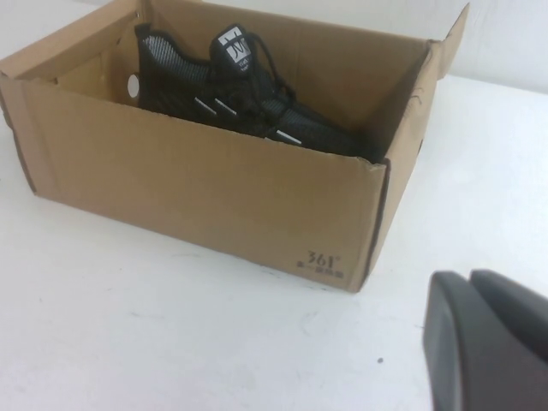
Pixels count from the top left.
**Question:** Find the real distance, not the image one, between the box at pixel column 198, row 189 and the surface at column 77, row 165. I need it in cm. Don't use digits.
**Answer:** Twelve centimetres.

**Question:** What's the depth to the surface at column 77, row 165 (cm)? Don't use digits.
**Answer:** Forty-three centimetres.

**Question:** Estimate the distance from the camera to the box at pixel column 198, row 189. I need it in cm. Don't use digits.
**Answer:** Thirty-eight centimetres.

